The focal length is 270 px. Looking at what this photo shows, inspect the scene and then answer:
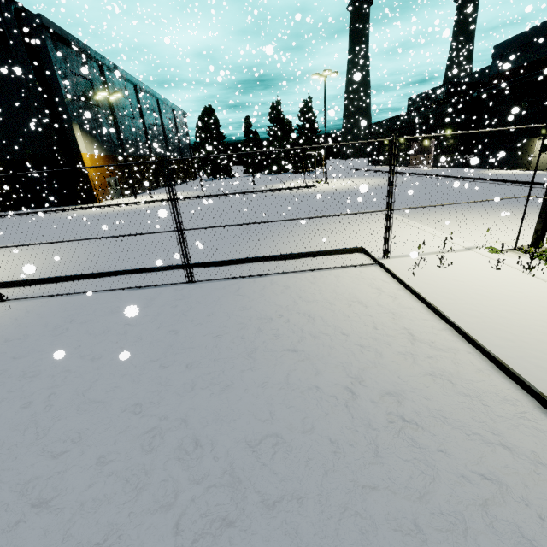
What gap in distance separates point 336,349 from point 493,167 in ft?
112

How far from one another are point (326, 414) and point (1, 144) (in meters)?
39.4

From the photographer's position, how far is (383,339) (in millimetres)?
4383

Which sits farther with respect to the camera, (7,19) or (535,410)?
(7,19)

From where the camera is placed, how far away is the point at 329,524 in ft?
7.38

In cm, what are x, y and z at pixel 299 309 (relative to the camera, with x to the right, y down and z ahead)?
(52, 73, 546)

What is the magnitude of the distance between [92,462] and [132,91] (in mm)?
52591

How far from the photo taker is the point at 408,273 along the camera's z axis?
630cm

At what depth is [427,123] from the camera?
3722cm

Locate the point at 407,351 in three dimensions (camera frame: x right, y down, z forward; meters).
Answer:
(1.99, 1.16, 4.07)

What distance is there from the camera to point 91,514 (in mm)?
2469

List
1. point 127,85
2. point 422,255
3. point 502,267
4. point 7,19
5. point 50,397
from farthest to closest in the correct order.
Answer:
point 127,85
point 7,19
point 422,255
point 502,267
point 50,397

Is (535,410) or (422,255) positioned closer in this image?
(535,410)

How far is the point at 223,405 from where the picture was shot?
11.3ft

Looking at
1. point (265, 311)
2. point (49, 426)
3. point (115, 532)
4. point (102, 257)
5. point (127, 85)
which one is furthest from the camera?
point (127, 85)

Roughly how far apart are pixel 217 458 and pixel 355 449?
1424 mm

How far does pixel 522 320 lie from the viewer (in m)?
4.29

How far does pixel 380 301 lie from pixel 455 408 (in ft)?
8.47

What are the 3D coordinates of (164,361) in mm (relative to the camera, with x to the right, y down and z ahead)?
(-1732, 1406, 4348)

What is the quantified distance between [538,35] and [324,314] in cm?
3332

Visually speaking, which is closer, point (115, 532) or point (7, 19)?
point (115, 532)

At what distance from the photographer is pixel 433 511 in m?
2.28

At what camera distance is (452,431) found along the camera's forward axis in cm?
290
